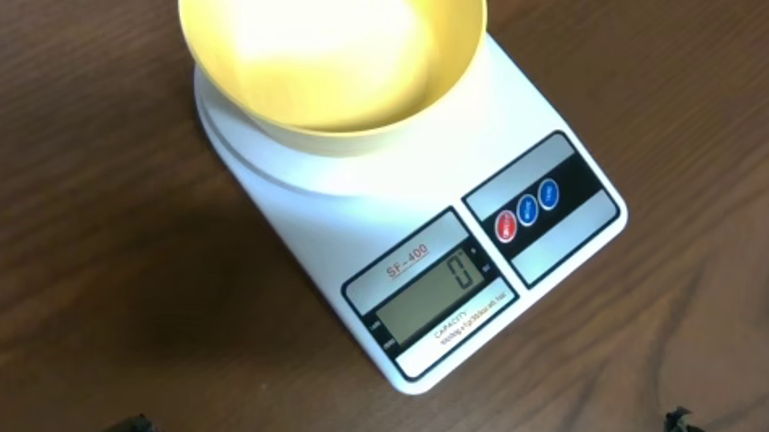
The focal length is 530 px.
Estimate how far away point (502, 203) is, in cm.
25.8
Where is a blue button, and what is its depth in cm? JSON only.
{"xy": [548, 188], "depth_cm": 26.4}
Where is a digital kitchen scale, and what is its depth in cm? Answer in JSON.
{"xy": [436, 228], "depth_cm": 24.8}
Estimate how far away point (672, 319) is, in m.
0.28
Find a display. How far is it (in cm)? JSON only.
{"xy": [447, 283], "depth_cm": 24.6}
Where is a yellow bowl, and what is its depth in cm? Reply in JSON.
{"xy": [335, 52], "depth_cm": 23.4}
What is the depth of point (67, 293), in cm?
24.4
